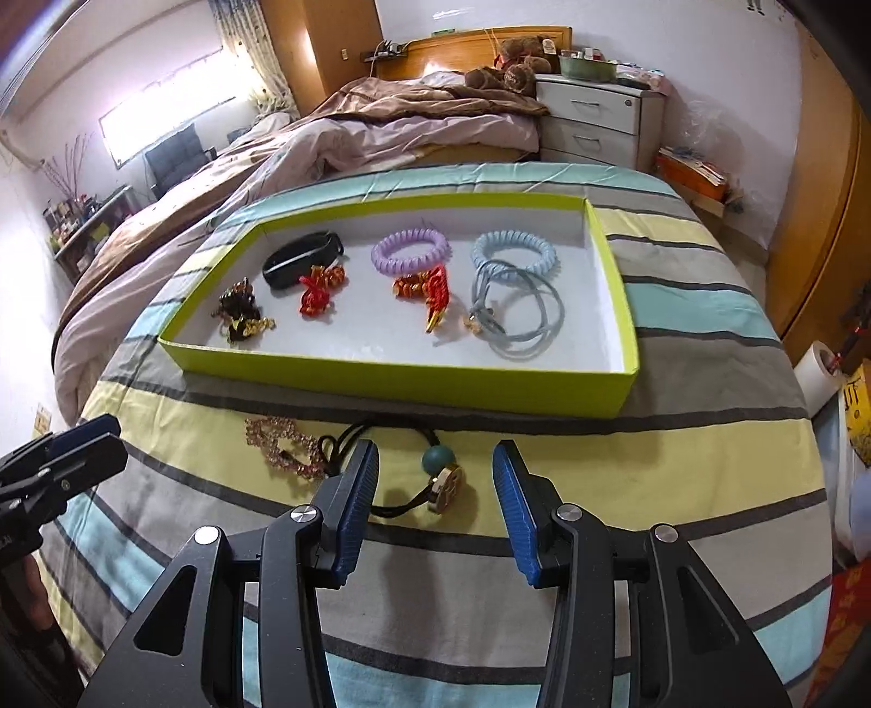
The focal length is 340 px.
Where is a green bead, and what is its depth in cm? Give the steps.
Position in the image: (436, 458)
Edges: (423, 468), (450, 449)
Apparent span = √((450 − 423)² + (468 − 449)²) = 33 px
True span ≈ 1.3 cm
Distance = focal length × true span / apparent span = 340 × 1.3 / 33 = 13.4 cm
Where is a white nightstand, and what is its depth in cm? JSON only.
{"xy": [597, 123], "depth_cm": 79.7}
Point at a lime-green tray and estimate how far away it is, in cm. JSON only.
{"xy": [370, 347], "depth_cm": 17.6}
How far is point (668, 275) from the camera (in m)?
0.179
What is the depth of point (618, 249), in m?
0.202
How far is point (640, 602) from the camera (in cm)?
5.3
